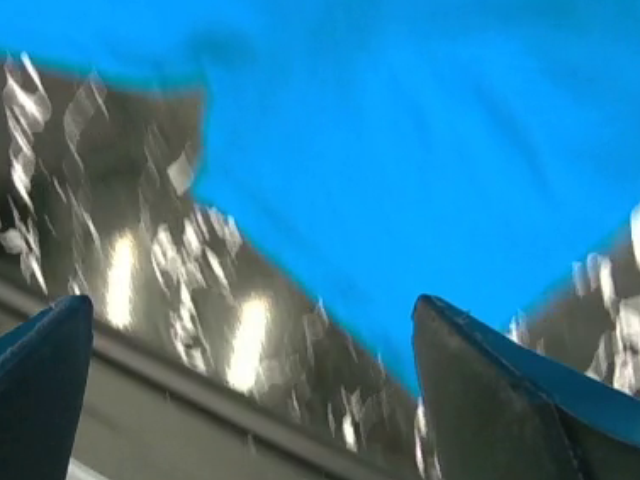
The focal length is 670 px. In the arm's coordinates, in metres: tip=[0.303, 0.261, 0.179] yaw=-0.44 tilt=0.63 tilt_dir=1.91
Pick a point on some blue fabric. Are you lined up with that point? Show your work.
Blue fabric: pixel (460, 22)
Going straight down, the gripper lands at: (428, 119)
Offset right in the image ≈ 0.009 m
Offset up in the image ≈ 0.040 m
Image right, in the arm's axes = (cos(yaw), sin(yaw)) = (cos(-0.44), sin(-0.44)) = (0.905, -0.426)
Image up, in the arm's axes = (-sin(yaw), cos(yaw)) = (0.426, 0.905)
Move = offset right × image right + offset up × image up = 0.009 × (0.905, -0.426) + 0.040 × (0.426, 0.905) = (0.025, 0.032) m
New position = tip + move = (0.303, 0.261) + (0.025, 0.032) = (0.328, 0.293) m
Length of the move = √(0.025² + 0.032²) = 0.041 m
Lined up (within 0.02 m)? 0.041 ≥ 0.02, so no
